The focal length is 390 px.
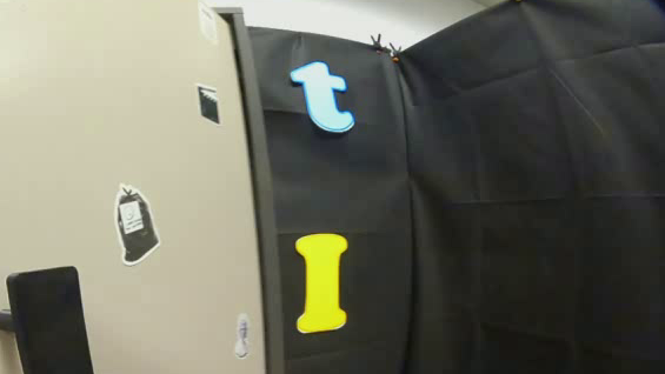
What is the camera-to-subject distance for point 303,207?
1009 mm

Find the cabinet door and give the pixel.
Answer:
[105,222]

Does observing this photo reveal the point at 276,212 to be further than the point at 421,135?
No

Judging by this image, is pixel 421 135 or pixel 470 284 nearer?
pixel 470 284

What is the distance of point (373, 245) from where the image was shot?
3.560ft

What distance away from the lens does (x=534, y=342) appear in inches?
30.96

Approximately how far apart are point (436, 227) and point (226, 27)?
887 millimetres

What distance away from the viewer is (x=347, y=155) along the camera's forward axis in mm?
1107

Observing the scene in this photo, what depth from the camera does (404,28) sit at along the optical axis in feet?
4.593

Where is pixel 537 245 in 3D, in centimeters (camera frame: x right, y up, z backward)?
(51.1, -12.0, -84.4)

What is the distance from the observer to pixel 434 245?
1.118 meters

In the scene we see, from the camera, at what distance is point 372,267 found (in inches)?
42.14

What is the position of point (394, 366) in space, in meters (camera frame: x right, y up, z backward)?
(0.224, -0.596, -1.053)

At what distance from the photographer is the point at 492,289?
0.931 meters

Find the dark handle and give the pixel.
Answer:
[53,358]

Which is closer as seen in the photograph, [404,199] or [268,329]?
[268,329]

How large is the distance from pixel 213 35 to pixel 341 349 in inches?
37.05

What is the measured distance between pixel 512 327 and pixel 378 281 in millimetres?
415

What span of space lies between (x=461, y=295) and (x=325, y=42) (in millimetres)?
947
